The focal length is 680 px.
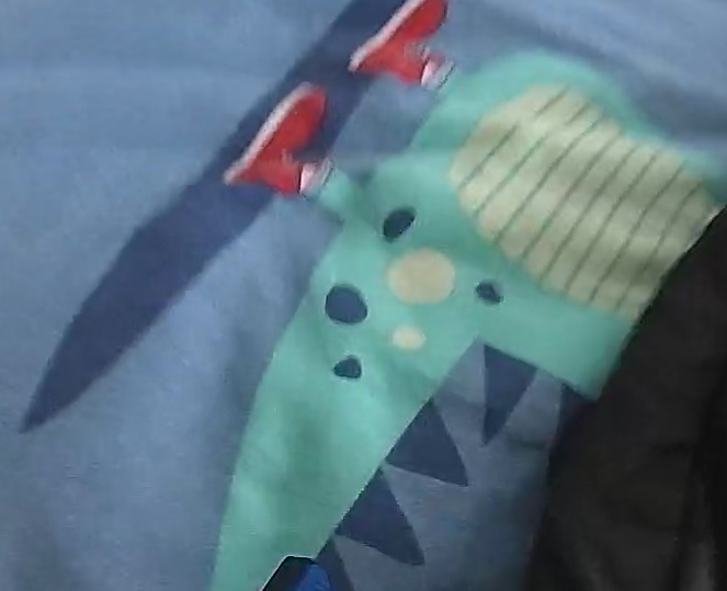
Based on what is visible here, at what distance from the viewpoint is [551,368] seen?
16.5cm

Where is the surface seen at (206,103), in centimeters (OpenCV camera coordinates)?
(-4.7, -5.5, 18.5)

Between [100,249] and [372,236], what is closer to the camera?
[100,249]

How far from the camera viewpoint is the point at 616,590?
0.13 m

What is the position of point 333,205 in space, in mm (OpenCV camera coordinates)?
(-8, -24, 181)

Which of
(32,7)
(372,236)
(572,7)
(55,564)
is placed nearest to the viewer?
(55,564)

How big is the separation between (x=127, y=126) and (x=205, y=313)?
6.2cm

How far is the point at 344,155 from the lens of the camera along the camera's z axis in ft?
0.62

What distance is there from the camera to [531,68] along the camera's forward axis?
0.709 ft

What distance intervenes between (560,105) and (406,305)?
90 mm

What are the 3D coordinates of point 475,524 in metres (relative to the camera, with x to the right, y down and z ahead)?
(0.025, 0.053, 0.148)

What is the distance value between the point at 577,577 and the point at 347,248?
99 mm

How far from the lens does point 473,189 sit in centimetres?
18.9

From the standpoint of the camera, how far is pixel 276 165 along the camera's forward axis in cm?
18.3

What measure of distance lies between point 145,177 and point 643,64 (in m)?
0.17

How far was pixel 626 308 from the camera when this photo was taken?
176 millimetres

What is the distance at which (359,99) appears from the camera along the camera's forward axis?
200 mm

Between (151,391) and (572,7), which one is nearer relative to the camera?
(151,391)

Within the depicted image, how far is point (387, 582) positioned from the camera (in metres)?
0.14

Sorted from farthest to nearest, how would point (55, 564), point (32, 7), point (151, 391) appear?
point (32, 7), point (151, 391), point (55, 564)

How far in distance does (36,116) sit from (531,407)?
0.533 feet

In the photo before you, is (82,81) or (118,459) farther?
(82,81)

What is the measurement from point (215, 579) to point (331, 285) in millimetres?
76
